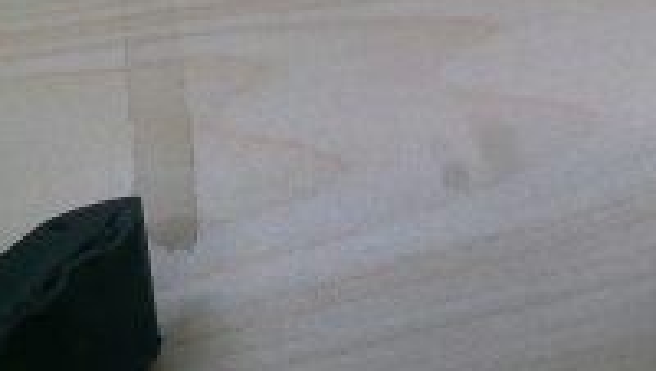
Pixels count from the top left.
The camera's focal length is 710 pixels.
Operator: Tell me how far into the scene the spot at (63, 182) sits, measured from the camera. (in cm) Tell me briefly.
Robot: 11.6 cm.
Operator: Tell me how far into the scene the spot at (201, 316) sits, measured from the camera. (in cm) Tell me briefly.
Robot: 10.3 cm.
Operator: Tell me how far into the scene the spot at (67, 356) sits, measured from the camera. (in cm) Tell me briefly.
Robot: 7.3 cm.
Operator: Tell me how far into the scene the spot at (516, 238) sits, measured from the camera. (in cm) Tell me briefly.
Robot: 10.3 cm.
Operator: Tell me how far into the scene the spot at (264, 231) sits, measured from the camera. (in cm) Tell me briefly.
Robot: 10.8 cm.
